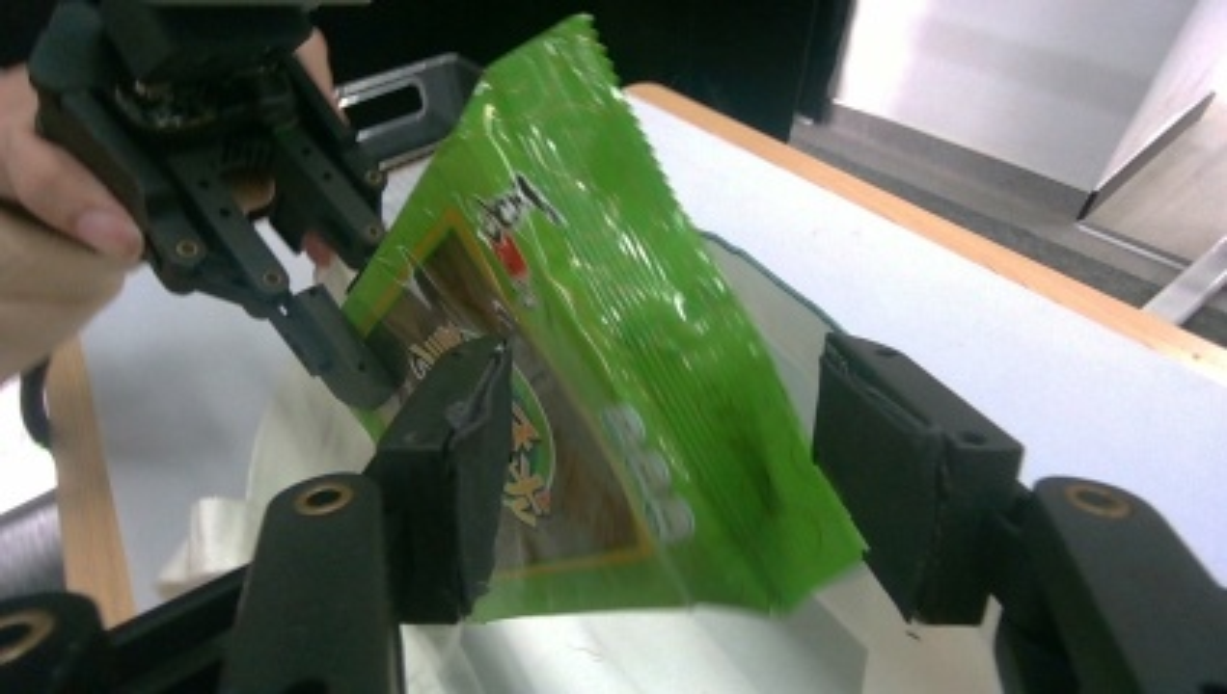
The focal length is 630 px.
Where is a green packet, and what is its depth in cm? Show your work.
Position in the image: (669, 504)
Edges: (438, 151), (681, 602)
Span in the image = √((681 − 438)² + (602 − 151)²) = 512 px
True span ≈ 11.5 cm
Distance = focal length × true span / span in the image = 630 × 11.5 / 512 = 14.2 cm
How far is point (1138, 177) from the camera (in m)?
1.575
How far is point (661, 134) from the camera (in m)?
0.572
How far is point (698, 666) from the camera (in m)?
0.249
